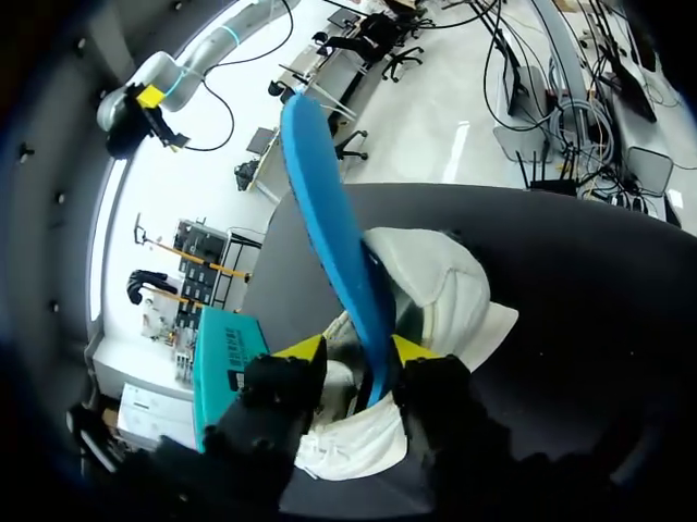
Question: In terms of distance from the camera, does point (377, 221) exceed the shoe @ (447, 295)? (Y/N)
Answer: Y

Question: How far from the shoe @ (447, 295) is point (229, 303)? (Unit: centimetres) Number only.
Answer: 346.7

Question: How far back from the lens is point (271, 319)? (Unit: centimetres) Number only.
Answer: 50.2

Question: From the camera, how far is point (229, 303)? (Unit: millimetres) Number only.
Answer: 2949

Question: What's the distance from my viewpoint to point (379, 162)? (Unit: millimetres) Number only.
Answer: 1827

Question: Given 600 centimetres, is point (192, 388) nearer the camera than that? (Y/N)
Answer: Y

